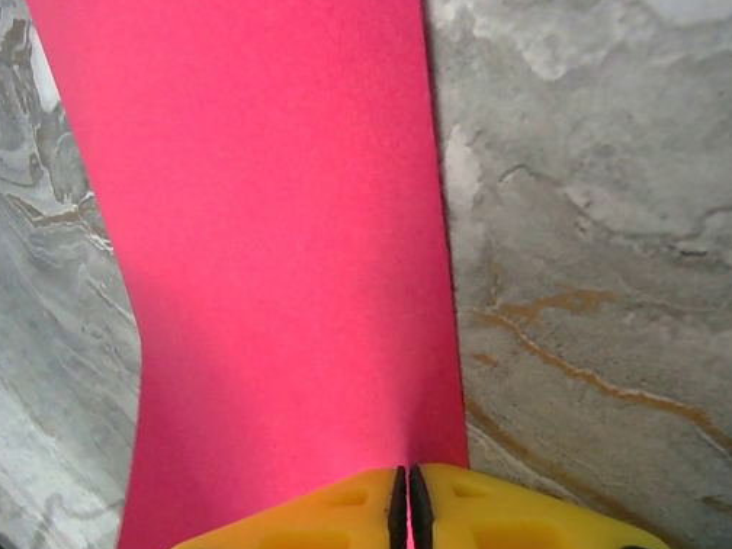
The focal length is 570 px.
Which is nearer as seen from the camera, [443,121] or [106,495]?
[443,121]

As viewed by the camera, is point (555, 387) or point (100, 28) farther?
point (100, 28)

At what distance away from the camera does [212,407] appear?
12.9 centimetres

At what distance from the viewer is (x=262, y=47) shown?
80 mm

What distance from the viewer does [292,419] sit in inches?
4.32

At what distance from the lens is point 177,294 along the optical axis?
0.12 meters

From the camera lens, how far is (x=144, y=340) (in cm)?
13.9

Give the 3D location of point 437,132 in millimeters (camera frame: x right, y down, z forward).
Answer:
(9, -17, 68)

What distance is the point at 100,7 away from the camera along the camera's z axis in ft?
0.34

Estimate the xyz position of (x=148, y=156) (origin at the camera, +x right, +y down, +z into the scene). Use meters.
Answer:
(-0.041, -0.022, 0.110)

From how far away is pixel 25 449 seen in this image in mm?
278

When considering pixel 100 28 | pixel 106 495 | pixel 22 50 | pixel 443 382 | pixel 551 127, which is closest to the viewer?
pixel 551 127

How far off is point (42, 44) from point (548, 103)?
11.2 centimetres

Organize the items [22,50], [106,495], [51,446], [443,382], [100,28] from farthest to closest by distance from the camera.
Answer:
[51,446] > [106,495] > [22,50] > [100,28] > [443,382]

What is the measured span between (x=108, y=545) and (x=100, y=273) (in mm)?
152

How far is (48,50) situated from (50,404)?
15.0cm

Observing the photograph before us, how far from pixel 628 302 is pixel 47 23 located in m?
0.12

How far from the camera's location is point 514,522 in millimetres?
70

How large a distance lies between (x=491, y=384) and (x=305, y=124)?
44 mm

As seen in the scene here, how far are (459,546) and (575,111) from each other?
1.95 inches

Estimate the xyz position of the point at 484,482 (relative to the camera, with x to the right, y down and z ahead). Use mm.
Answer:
(17, 30, 80)

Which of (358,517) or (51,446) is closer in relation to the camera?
(358,517)

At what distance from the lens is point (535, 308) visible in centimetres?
6.8
